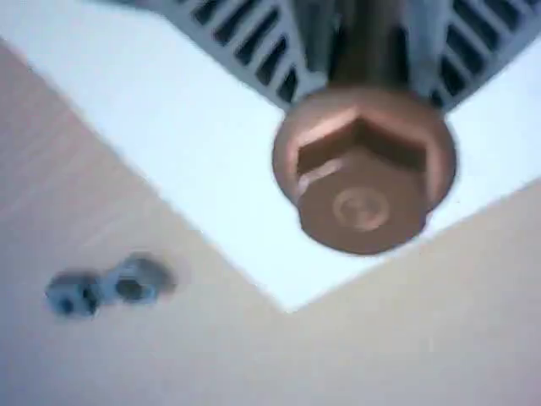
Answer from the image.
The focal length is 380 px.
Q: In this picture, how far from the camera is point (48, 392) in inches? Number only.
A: 11.7
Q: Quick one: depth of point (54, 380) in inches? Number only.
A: 11.7
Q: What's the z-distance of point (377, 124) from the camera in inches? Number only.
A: 2.7
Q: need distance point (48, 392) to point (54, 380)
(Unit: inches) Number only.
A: 0.5
